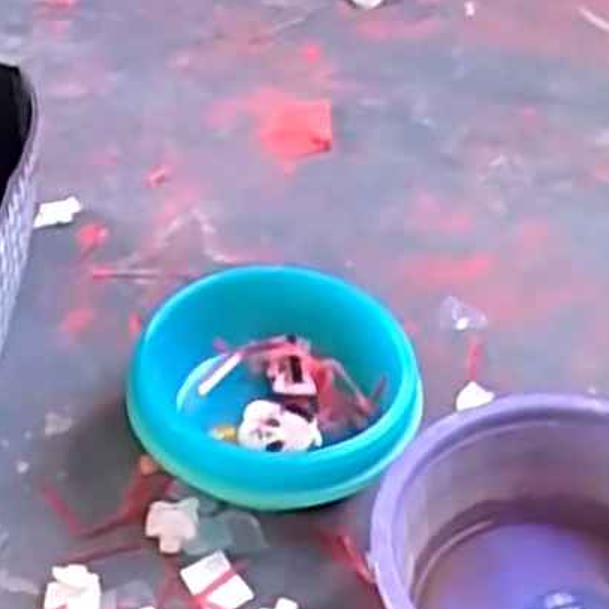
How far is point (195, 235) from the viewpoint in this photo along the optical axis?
1.267 m

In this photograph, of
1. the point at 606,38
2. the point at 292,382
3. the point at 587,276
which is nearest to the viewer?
the point at 292,382

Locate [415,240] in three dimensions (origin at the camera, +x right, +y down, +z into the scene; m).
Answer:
(0.120, -0.070, 1.313)

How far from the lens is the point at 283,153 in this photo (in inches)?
53.03

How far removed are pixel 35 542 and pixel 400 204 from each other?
1.919ft

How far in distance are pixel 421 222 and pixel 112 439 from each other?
1.518ft

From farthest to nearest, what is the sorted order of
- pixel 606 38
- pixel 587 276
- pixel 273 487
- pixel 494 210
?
1. pixel 606 38
2. pixel 494 210
3. pixel 587 276
4. pixel 273 487

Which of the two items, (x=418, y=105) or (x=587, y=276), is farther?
(x=418, y=105)

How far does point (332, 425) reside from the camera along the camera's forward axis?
40.28 inches

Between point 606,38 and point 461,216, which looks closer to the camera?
point 461,216

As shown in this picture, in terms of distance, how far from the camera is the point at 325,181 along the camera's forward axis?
1333 millimetres

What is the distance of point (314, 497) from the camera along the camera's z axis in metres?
0.922

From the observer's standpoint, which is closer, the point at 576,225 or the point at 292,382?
the point at 292,382

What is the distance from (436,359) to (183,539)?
0.311 meters

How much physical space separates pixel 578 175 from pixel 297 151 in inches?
12.47

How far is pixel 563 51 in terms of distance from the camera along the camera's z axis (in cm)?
153.7

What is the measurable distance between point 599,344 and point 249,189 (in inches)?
16.35

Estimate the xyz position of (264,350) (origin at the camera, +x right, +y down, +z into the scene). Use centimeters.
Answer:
(-3.6, 4.1, 105.5)

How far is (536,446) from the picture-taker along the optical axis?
3.155ft

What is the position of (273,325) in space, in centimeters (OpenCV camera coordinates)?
(-2.8, 1.9, 105.6)

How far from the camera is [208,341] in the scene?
1.047m

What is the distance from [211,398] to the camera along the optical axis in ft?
3.436

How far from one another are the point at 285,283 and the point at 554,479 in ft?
0.909
